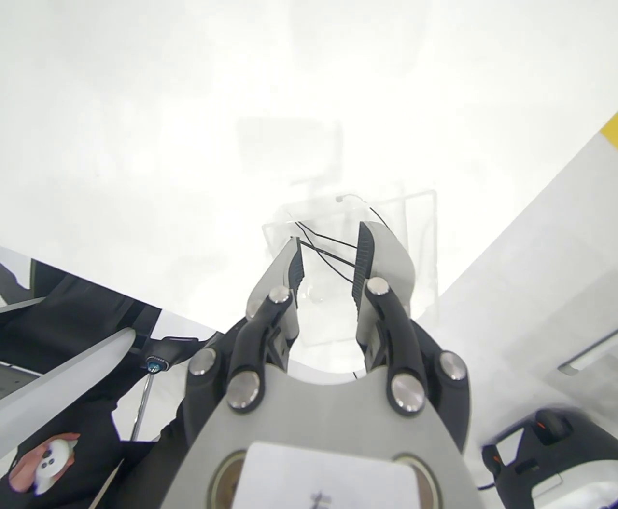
**Please determine whether the spot at x=454, y=90 is closer to the camera than the spot at x=410, y=334. Return a boolean.**
false

**Tell me the distance from the viewpoint to the spot at x=330, y=41. Use cm. Spell it out.**
twelve centimetres

**Could you estimate how far the spot at x=381, y=203 is from the camera (cm)? Spell it out.**
sixteen centimetres

**What's the distance to the spot at x=353, y=272 from the camera position (cm)? Spell it out.**
eighteen centimetres

